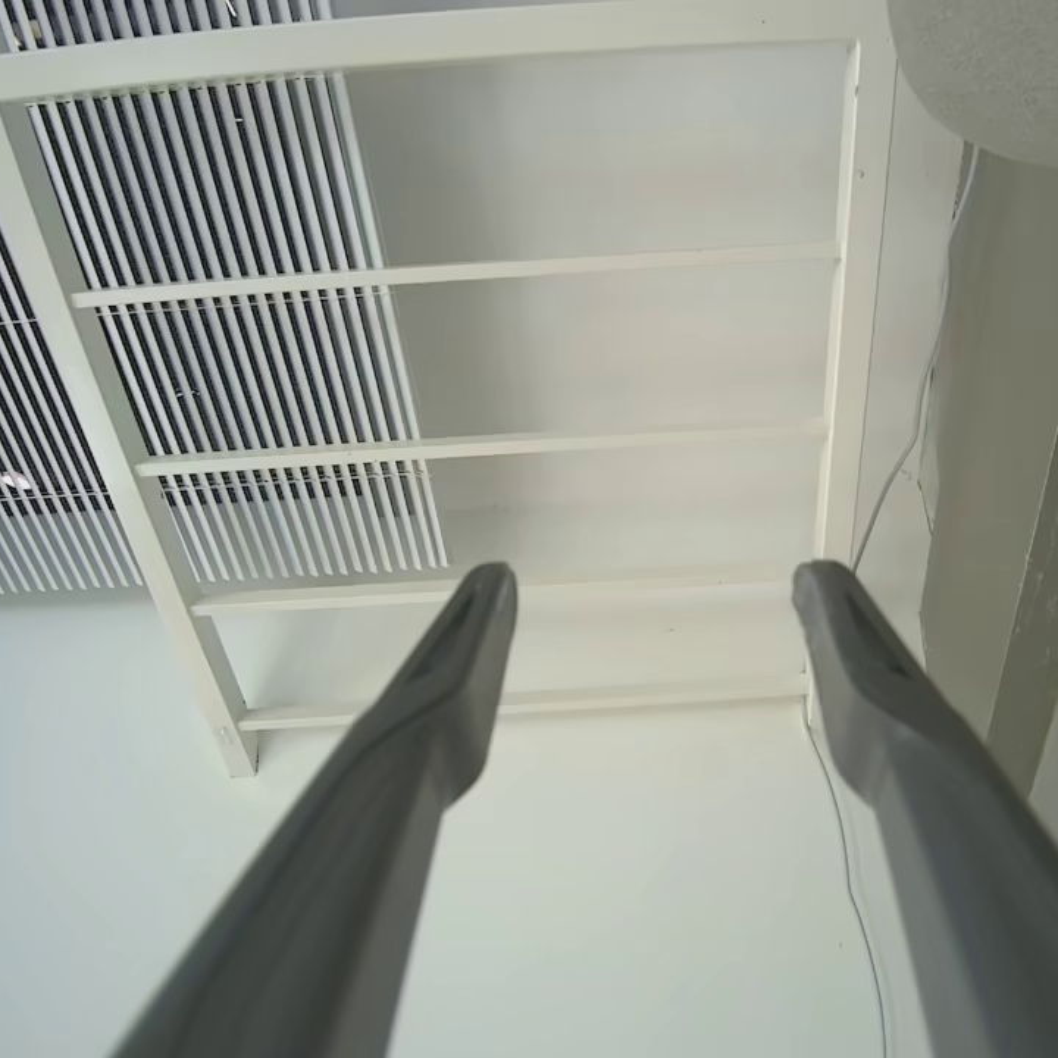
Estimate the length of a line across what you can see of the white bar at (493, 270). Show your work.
Physical span ~ 81.9 cm
Endpoints: (73, 297), (836, 249)
Apparent span = sqrt((836 - 73)**2 + (297 - 249)**2) = 765 px
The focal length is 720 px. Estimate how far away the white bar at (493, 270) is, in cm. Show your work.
Distance = focal length * physical span / apparent span = 720 * 81.9 / 765 = 77.1 cm
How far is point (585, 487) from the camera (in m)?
1.131
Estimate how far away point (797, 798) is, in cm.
103.0
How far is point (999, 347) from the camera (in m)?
0.800
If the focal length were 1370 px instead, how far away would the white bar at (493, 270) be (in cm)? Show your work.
Distance = focal length * physical span / apparent span = 1370 * 81.9 / 765 = 146.7 cm
